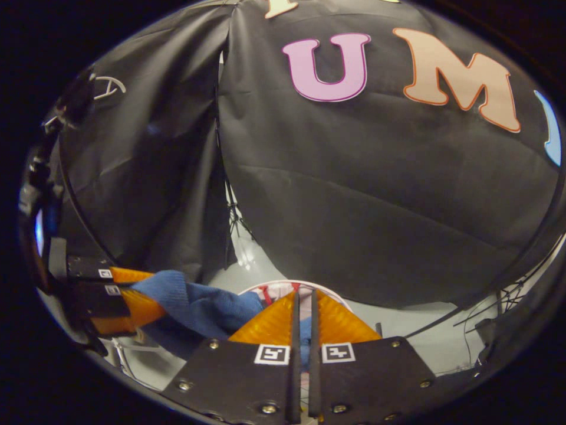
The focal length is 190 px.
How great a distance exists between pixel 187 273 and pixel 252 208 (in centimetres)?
61.2

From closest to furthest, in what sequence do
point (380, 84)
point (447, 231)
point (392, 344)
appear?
point (392, 344), point (380, 84), point (447, 231)

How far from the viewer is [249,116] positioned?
60.5cm

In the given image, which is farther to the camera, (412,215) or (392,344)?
(412,215)

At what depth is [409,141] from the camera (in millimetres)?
355

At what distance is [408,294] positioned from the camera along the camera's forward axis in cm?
58.8

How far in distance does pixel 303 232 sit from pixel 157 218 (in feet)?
2.078

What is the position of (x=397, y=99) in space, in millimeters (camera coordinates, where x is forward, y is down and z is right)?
(312, -317, 265)

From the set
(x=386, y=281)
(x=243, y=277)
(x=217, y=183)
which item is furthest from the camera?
(x=243, y=277)

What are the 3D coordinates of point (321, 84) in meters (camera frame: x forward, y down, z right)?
(0.407, -0.415, 0.095)

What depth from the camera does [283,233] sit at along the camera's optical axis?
2.674 ft

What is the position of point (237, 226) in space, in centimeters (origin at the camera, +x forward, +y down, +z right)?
(119.8, 10.0, -29.5)

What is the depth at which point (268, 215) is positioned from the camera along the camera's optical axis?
0.811m

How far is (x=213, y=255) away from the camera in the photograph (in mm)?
1010

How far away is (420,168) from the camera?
369 mm

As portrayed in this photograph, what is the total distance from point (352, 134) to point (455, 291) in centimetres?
77.6

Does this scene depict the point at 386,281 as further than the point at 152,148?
Yes

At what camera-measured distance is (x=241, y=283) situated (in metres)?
1.075

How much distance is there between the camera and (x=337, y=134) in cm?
46.6

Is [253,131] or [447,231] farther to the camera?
[253,131]

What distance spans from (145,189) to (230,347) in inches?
28.83

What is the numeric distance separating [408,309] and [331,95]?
3.801ft

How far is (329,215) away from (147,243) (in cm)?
84.4
